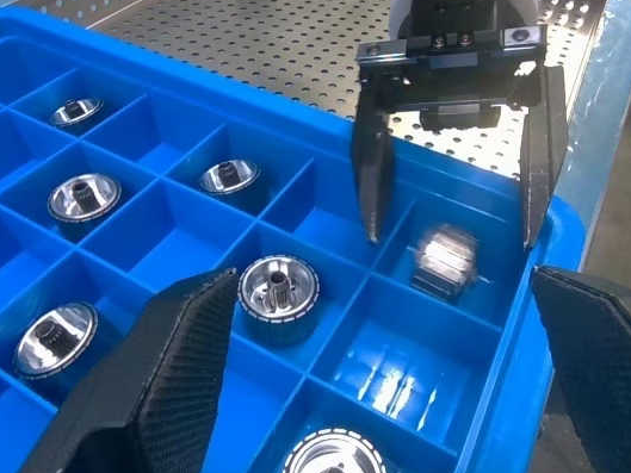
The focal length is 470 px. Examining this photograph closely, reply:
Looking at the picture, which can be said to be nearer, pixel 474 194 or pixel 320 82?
pixel 474 194

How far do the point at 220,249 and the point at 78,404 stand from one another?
18.9cm

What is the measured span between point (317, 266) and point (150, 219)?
0.300ft

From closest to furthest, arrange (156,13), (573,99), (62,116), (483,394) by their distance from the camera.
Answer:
1. (483,394)
2. (62,116)
3. (573,99)
4. (156,13)

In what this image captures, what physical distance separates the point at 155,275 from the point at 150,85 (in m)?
0.12

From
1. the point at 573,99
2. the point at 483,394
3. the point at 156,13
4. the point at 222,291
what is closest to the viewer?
the point at 222,291

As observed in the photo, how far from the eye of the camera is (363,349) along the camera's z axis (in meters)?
0.21

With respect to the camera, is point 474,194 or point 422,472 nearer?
point 422,472

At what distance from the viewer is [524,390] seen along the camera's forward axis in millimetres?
142

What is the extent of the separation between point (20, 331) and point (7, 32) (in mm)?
215

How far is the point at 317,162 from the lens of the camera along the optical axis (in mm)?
245

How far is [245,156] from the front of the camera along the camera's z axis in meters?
0.27

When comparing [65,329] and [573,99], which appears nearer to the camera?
[65,329]

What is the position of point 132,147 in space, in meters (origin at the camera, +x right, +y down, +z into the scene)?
(-0.109, -0.053, 0.284)

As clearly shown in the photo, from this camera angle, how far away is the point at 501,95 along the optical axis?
186 millimetres

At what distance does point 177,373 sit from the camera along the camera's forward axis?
0.07 metres

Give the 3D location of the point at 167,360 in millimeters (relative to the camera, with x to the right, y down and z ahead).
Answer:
(-21, 18, 66)

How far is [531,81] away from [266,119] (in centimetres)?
12.9

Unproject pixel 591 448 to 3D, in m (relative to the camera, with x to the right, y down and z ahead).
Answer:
(0.047, 0.036, 0.077)

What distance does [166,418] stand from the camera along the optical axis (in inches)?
2.56

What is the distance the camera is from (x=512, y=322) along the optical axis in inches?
6.37

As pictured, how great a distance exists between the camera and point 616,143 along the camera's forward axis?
0.33 metres
